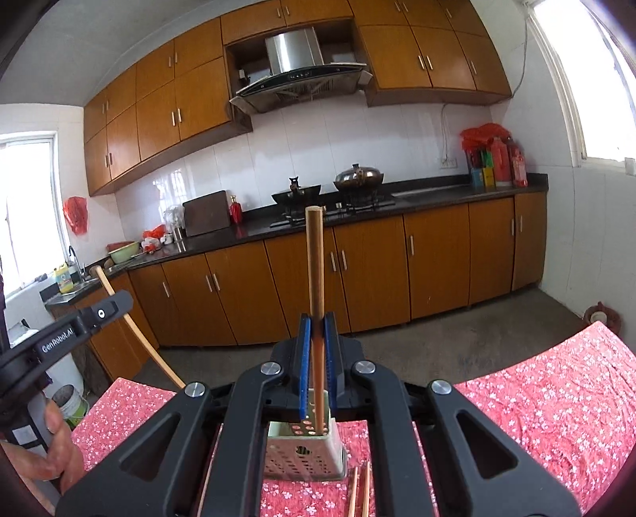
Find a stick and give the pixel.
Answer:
(144, 341)

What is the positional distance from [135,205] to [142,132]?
0.855 meters

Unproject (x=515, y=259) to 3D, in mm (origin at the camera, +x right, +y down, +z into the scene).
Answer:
(1341, 3, 1269)

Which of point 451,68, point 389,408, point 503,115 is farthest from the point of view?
point 503,115

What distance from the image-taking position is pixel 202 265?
4.559 feet

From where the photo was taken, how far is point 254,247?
1338mm

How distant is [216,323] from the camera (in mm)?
1526

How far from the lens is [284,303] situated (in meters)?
1.444

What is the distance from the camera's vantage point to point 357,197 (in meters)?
1.475

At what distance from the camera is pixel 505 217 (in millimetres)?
1194

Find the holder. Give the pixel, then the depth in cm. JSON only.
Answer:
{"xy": [306, 457], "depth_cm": 19.6}

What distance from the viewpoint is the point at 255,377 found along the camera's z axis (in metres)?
0.073

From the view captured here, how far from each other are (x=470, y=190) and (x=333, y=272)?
1.080m

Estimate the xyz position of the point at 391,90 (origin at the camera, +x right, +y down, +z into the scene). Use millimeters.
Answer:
(466, -1056, 1233)

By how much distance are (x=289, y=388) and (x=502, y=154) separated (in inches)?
74.83

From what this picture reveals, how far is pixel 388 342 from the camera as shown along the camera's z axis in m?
1.396

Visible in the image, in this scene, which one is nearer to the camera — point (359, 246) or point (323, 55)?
point (359, 246)

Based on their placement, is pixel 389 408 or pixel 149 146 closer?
pixel 389 408

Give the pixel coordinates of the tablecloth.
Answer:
(557, 398)

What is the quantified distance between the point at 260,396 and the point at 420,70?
70.60 inches
